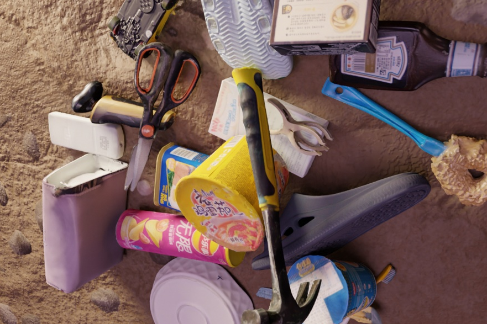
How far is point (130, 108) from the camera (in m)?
0.76
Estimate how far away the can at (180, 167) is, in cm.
78.4
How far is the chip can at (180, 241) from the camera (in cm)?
82.1
